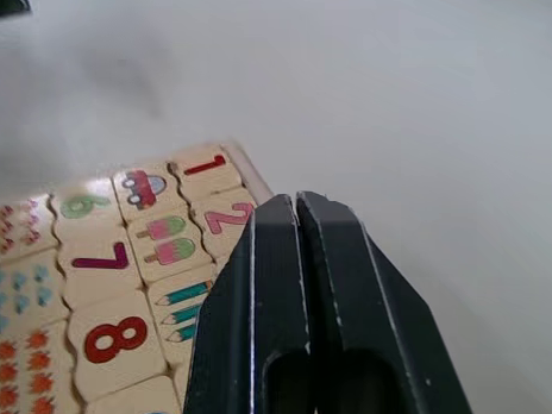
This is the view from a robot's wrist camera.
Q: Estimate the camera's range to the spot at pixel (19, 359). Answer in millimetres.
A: ~151 mm
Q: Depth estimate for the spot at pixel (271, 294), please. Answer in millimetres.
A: ~66 mm
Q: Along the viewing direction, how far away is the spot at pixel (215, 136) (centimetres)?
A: ~24.7 cm
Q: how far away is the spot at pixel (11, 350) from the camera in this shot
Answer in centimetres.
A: ~15.3 cm
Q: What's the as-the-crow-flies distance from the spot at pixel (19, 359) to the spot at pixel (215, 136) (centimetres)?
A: ~14.1 cm
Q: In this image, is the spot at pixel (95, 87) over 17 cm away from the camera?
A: Yes
